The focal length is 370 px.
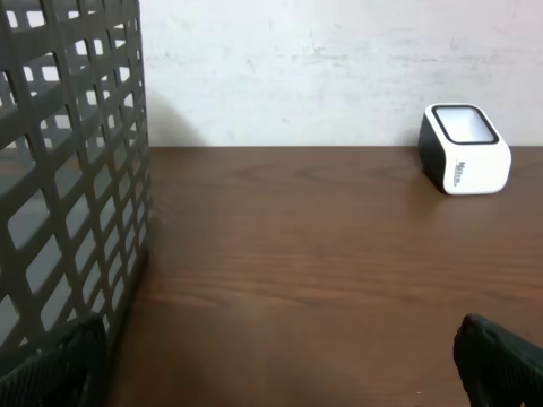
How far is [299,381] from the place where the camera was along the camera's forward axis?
0.26 m

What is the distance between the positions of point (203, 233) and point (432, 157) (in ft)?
1.04

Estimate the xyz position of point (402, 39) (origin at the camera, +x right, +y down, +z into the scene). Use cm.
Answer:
(18.8, -23.6, 52.1)

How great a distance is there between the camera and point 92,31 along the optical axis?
19.4cm

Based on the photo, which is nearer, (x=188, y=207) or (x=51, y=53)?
(x=51, y=53)

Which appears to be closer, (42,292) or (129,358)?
(42,292)

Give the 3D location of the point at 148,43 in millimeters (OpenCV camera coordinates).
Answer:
(-170, -222, 511)

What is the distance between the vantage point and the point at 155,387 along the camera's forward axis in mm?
259

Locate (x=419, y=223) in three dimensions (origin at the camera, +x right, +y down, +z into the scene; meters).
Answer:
(0.175, 0.023, 0.430)

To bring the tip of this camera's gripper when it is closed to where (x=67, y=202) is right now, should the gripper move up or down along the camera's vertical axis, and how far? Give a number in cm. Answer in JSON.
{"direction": "up", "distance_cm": 3.4}

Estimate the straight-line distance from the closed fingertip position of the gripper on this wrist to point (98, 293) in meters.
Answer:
0.17

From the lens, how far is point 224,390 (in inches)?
10.12

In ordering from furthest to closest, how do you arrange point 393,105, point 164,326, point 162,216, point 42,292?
point 393,105, point 162,216, point 164,326, point 42,292

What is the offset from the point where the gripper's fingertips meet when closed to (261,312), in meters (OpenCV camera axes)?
(-0.009, 0.060, 0.221)

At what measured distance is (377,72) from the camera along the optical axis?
0.55 m

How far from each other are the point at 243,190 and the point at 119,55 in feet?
0.89

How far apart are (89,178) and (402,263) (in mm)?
296

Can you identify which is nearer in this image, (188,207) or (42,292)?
(42,292)

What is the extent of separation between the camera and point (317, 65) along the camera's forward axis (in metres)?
0.54

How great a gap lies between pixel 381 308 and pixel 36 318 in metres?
0.26

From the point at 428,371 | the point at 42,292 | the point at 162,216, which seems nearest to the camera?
the point at 42,292

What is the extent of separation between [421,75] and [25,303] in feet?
1.87

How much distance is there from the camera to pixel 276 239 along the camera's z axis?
40.3 centimetres

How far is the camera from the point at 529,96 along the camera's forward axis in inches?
22.71

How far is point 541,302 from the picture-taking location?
32.5cm

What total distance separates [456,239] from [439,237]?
0.02m

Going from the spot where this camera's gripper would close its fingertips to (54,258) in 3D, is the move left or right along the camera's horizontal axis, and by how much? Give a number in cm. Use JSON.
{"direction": "left", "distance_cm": 9.8}
